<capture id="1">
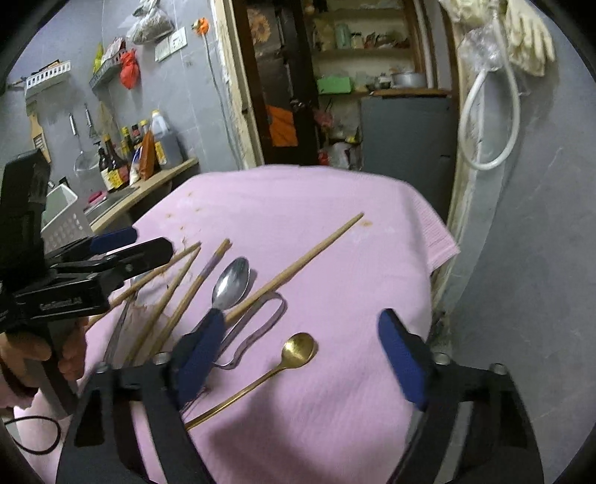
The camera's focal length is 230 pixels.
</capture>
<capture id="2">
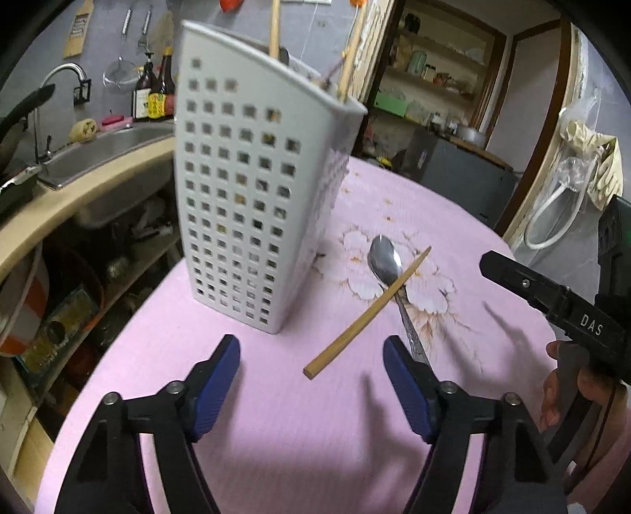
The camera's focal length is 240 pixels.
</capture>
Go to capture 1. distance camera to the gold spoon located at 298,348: 15 centimetres.
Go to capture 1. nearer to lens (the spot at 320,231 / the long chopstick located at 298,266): The long chopstick located at 298,266.
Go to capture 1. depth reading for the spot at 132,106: 68 centimetres.
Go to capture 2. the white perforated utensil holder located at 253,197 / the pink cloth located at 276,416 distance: 11 centimetres.
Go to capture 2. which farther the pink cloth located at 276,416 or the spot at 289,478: The pink cloth located at 276,416.
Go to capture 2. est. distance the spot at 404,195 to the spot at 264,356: 36 centimetres.
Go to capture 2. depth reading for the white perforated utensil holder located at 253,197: 10 centimetres.
